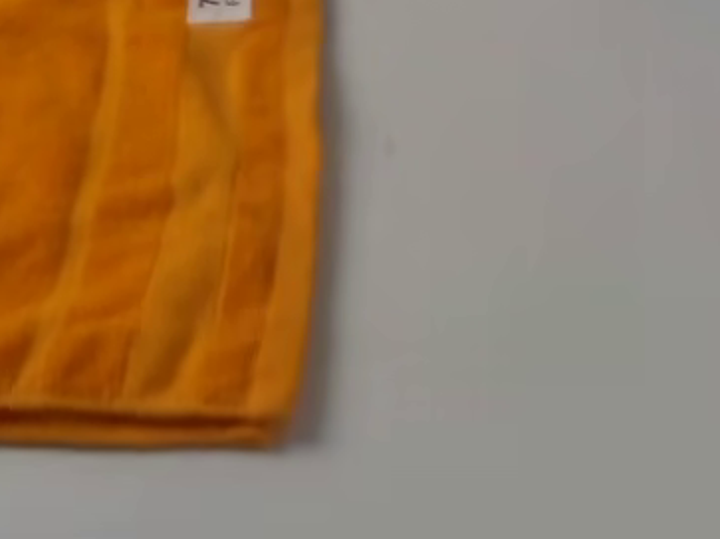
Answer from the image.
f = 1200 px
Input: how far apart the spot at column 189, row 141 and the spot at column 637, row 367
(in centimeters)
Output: 20
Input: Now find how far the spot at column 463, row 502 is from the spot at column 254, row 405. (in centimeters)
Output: 8
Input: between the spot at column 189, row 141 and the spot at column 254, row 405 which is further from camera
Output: spot at column 189, row 141
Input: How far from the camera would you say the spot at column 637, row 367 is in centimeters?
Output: 45
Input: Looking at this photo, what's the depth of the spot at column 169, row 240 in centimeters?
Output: 46
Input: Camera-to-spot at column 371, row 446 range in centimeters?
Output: 42
